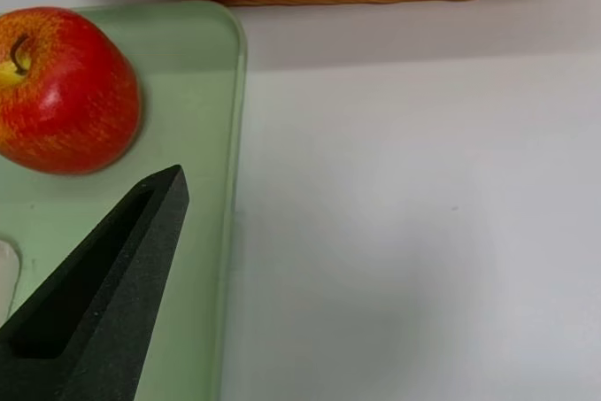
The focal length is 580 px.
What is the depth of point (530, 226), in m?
0.28
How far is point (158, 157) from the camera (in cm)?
31.2
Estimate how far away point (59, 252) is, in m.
0.30
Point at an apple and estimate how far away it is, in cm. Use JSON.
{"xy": [46, 88], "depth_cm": 25.3}
